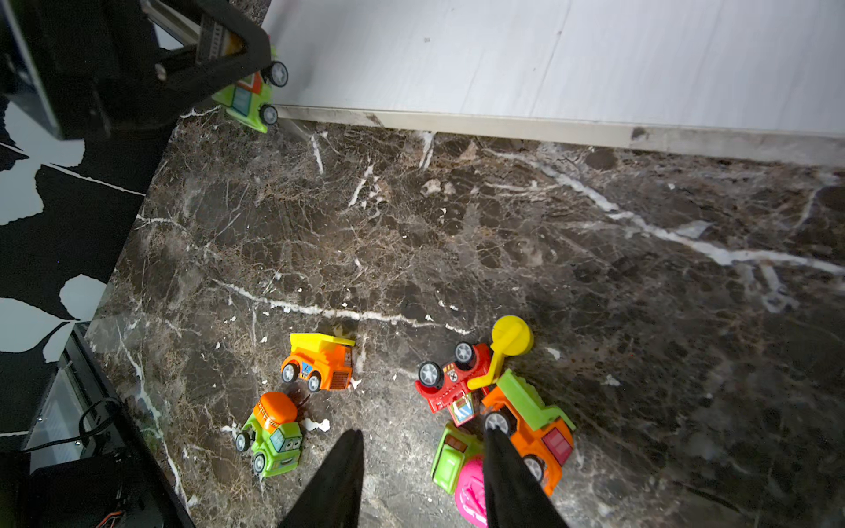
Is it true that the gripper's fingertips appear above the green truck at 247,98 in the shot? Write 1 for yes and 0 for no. 0
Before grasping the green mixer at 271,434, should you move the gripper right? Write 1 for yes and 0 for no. 0
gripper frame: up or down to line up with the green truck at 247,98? Up
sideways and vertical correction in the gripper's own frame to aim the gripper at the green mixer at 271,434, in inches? Left by 4.3 in and down by 4.3 in
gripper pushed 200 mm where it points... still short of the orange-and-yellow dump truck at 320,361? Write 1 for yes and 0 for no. 0
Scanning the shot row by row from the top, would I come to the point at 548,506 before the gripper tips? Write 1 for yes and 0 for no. 0
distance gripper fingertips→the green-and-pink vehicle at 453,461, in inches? 2.8 in
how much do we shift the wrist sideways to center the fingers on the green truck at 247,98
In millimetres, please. Left by 110 mm
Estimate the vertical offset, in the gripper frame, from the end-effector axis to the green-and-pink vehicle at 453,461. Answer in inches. Down by 2.4 in
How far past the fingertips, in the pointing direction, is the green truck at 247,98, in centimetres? 15.1 cm
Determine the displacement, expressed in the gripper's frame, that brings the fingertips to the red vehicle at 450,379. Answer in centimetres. Right by 1.7 cm, down by 3.4 cm and forward by 5.8 cm
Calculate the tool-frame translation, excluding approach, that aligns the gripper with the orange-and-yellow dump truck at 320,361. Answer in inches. Left by 2.7 in and down by 2.3 in
